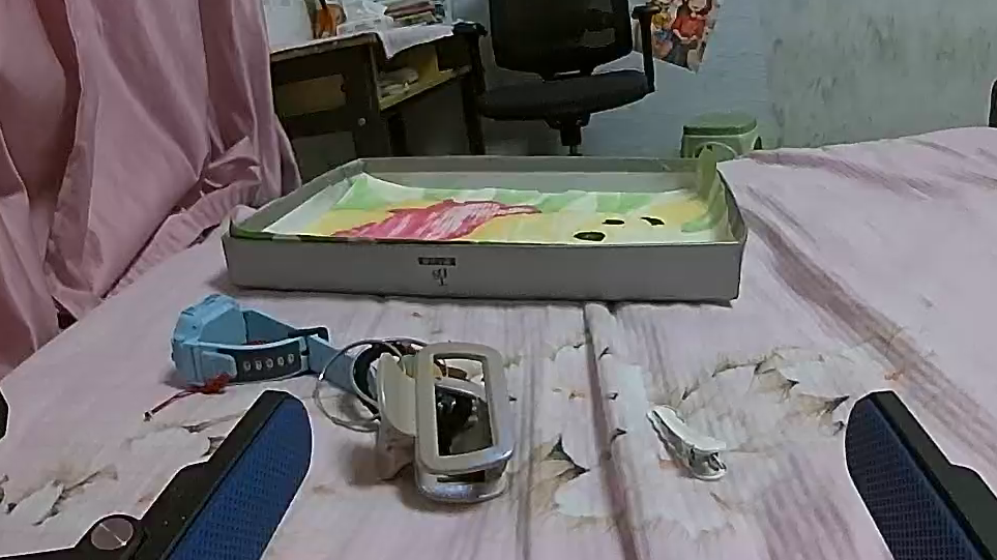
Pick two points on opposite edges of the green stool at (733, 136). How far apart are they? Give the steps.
Actual size ≈ 25.4 cm
Edge pixels: (684, 134), (761, 138)
Size in the image = √((761 − 684)² + (138 − 134)²) = 77 px
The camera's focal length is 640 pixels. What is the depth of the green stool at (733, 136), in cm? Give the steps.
Depth = focal length × actual size / size in the image = 640 × 25.4 / 77 = 211.1 cm
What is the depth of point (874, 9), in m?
2.101
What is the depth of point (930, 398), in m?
0.222
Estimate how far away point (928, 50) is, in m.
2.128
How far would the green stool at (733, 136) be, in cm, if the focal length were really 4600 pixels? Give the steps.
Depth = focal length × actual size / size in the image = 4600 × 25.4 / 77 = 1517.4 cm
